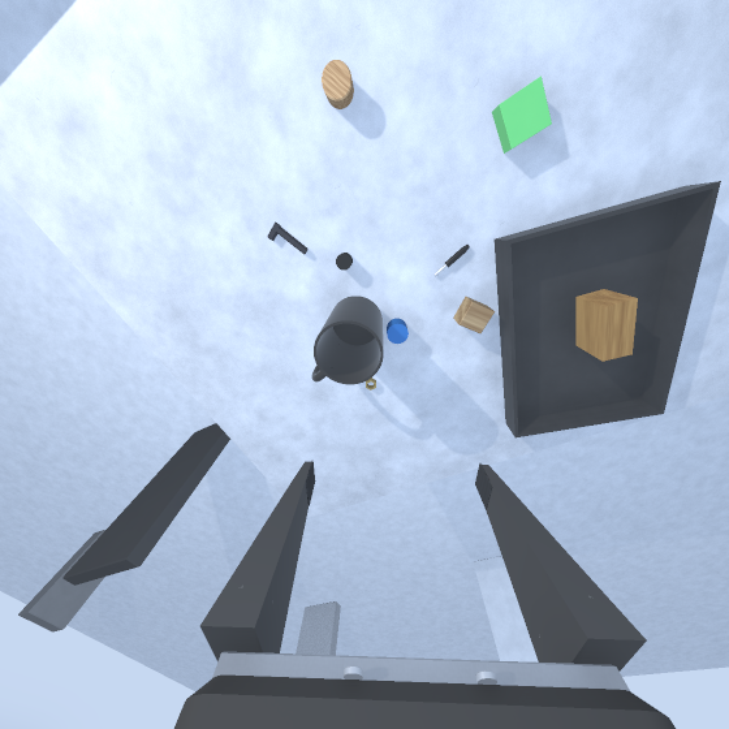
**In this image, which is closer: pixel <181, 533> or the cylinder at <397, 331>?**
the cylinder at <397, 331>

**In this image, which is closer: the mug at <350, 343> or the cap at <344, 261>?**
the cap

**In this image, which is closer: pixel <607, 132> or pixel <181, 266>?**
pixel <607, 132>

